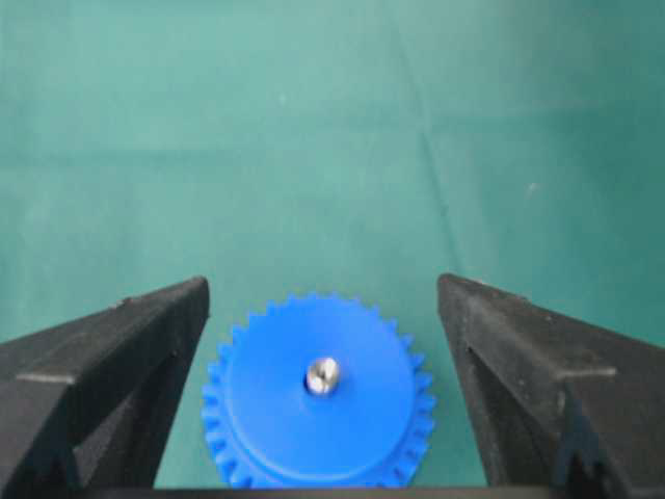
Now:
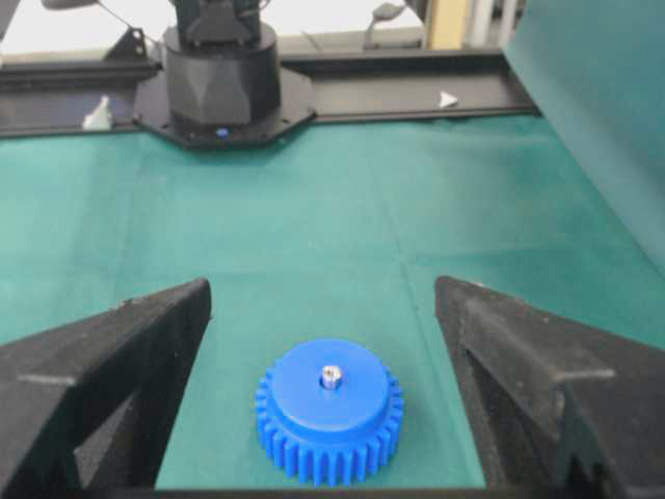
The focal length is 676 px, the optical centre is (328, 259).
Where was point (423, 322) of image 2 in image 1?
[458, 238]
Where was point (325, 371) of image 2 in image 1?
[312, 371]
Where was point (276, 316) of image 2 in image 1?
[233, 234]
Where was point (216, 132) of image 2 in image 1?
out of view
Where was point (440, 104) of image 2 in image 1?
out of view
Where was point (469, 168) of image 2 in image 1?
out of view
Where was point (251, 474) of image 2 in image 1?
out of view
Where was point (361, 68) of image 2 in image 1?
out of view
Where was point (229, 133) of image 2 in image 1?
out of view
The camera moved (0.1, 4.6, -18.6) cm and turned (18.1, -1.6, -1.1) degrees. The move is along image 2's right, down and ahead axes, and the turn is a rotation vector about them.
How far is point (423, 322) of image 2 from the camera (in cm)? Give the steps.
Same point in image 1: (458, 238)
Lens distortion: small
With the camera's turn undone = (458, 238) rotated by (-18.1, 1.6, 1.1) degrees = (482, 460)
Disparity in y = 460 − 322 = 138 px
Pixels from centre = 460 − 259 = 201 px
Depth = (focal length × move down − pixels from centre × move ahead) / disparity = (676 × 4.6 − 201 × (-18.6)) / 138 = (3109.6 − (-3738.6)) / 138 = 6848.2 / 138 = 49.6 cm
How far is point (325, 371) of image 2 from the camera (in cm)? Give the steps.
Same point in image 1: (312, 371)
Lens distortion: small
With the camera's turn undone = (312, 371) rotated by (-18.1, 1.6, 1.1) degrees = (326, 611)
Disparity in y = 611 − 371 = 240 px
Pixels from centre = 611 − 259 = 352 px
Depth = (focal length × move down − pixels from centre × move ahead) / disparity = (676 × 4.6 − 352 × (-18.6)) / 240 = (3109.6 − (-6547.2)) / 240 = 9656.8 / 240 = 40.2 cm
